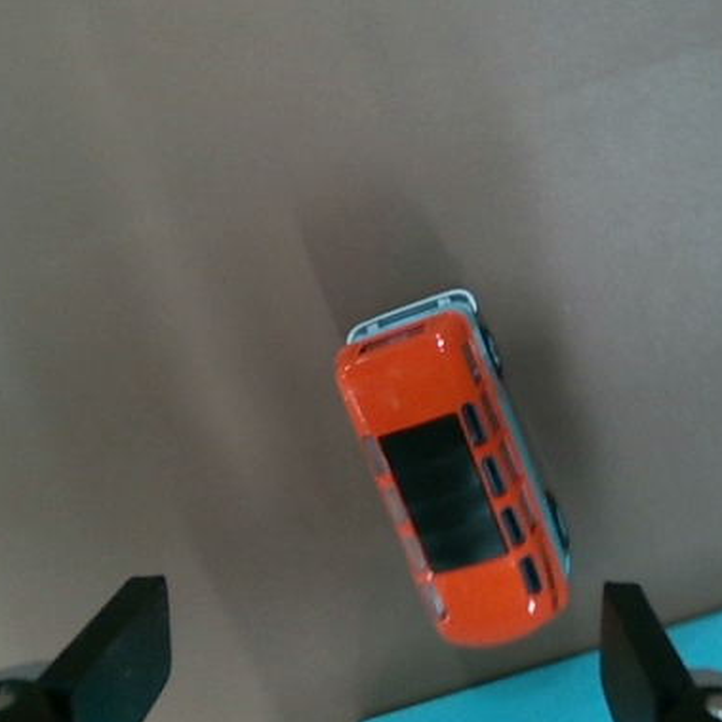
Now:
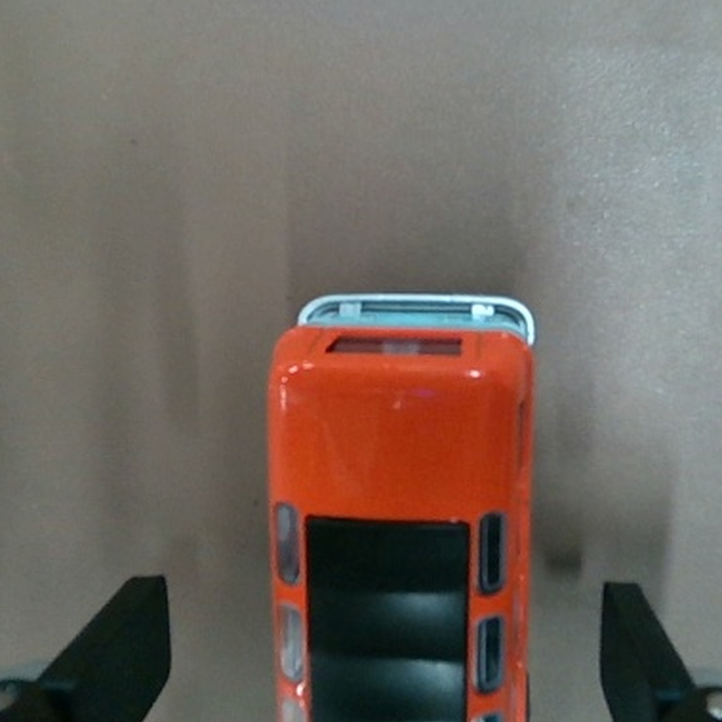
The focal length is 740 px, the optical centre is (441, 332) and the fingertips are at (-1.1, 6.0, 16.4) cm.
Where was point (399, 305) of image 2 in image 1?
[397, 316]
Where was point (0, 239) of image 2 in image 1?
[173, 356]
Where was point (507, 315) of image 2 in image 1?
[458, 299]
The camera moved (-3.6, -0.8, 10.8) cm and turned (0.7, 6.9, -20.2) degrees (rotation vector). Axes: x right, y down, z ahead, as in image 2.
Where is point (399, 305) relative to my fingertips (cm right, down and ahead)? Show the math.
Same point in image 1: (397, 316)
Lens distortion: small
Without the rotation = (397, 316) rotated by (-0.7, -6.9, 20.2) degrees = (315, 295)
Disparity in x = 315 - 399 = -84 px
Pixels from centre = 315 - 441 = -126 px
Depth = (focal length * move right - pixels from centre * move ahead) / disparity = (740 * (-3.6) - (-126) * 10.8) / (-84) = (-2664 - (-1360.8)) / (-84) = -1303.2 / (-84) = 15.5 cm
Right of the camera = (x - centre x) * depth / focal length = (399 - 441) * 15.5 / 740 = -0.9 cm
Down from the camera = (y - centre y) * depth / focal length = (305 - 332) * 15.5 / 740 = -0.6 cm
From the fingertips = (right, down, depth) - fingertips = (-0.9, -0.6, 15.5) - (-1.1, 6.0, 16.4) = (0.2, -6.6, -0.9) cm
Would the fingertips close on that exact spot? no
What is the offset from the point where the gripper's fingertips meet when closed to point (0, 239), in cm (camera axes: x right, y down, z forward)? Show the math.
Same point in image 1: (173, 356)
Lens distortion: small
Without the rotation = (173, 356) rotated by (-0.7, -6.9, 20.2) degrees = (76, 251)
Disparity in x = 76 - 0 = 76 px
Pixels from centre = 76 - 441 = -365 px
Depth = (focal length * move right - pixels from centre * move ahead) / disparity = (740 * (-3.6) - (-365) * 10.8) / 76 = (-2664 - (-3942)) / 76 = 1278 / 76 = 16.8 cm
Right of the camera = (x - centre x) * depth / focal length = (0 - 441) * 16.8 / 740 = -10.0 cm
Down from the camera = (y - centre y) * depth / focal length = (239 - 332) * 16.8 / 740 = -2.1 cm
From the fingertips = (right, down, depth) - fingertips = (-10.0, -2.1, 16.8) - (-1.1, 6.0, 16.4) = (-8.9, -8.1, 0.4) cm
Would the fingertips close on that exact spot? no
